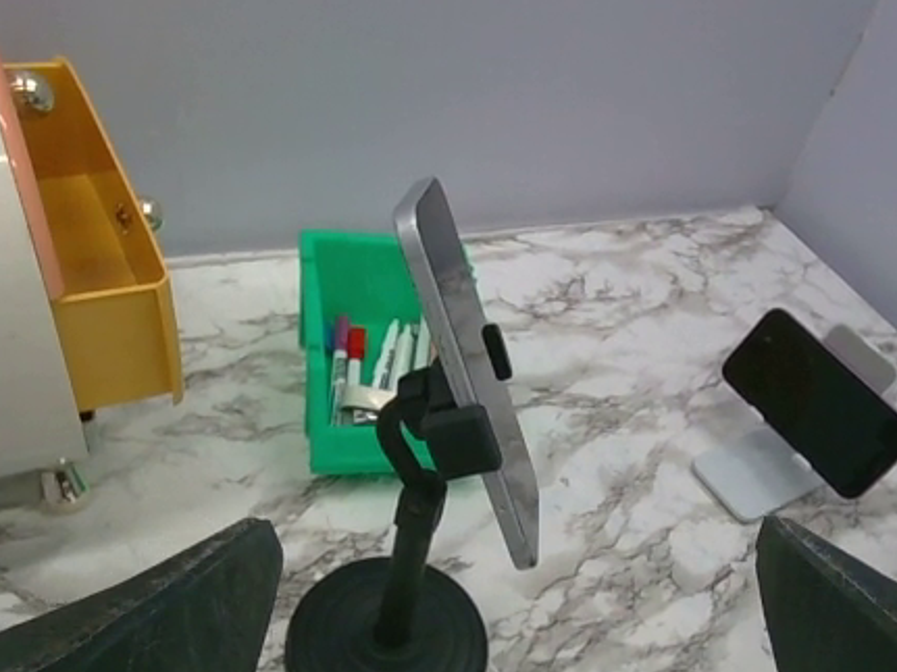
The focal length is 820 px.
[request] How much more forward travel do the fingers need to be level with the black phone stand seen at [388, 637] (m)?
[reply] 0.118 m
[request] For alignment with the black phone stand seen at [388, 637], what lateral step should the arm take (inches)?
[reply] left by 3.3 in
